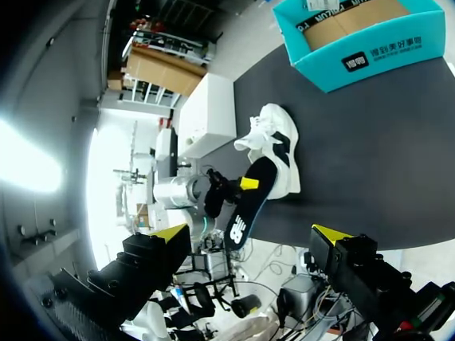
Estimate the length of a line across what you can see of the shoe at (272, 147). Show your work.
Real size ~ 25.2 cm
Endpoints: (253, 117), (300, 190)
Apparent size = sqrt((300 - 253)**2 + (190 - 117)**2) = 87 px
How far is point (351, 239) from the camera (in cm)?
7.1
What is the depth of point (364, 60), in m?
0.24
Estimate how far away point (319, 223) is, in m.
0.40
